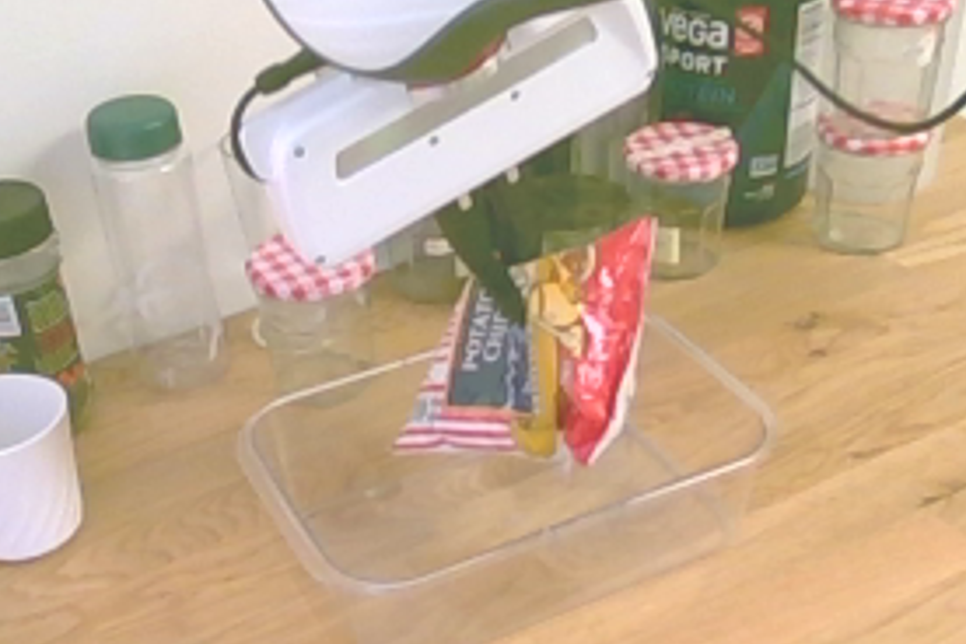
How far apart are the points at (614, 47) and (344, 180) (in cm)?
14.5
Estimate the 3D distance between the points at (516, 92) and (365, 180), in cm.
8.2
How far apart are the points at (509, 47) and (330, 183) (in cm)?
10.2
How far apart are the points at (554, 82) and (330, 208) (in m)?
0.122
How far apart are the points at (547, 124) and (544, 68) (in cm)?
2.8
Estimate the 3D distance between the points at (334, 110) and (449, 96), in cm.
5.8
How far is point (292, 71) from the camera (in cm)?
60.8
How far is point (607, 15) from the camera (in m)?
0.646
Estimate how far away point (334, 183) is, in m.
0.633
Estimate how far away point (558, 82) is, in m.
0.656
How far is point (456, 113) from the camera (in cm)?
64.1
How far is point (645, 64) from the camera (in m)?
0.671
